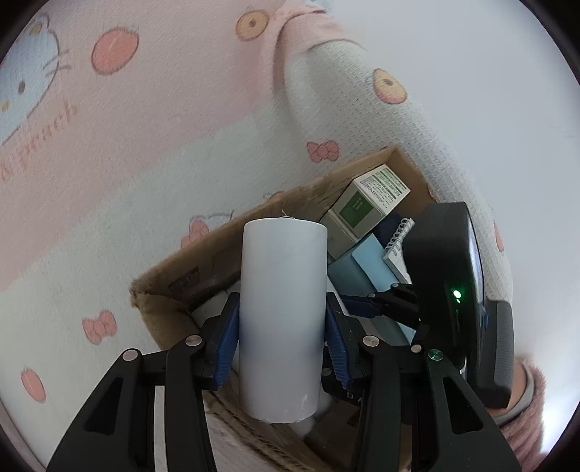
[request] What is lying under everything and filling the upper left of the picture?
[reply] A patterned blanket
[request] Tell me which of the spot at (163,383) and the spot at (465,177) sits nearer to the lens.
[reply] The spot at (163,383)
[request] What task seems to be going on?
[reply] A gripper is moving a white cylinder into or out of an open cardboard box.
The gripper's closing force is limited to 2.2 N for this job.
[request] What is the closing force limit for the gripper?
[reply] The closing force limit is 2.2 N.
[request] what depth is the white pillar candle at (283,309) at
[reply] 9.4 cm
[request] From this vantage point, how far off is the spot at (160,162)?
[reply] 26.8 cm
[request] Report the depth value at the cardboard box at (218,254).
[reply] 12.8 cm
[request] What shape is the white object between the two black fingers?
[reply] A cylinder
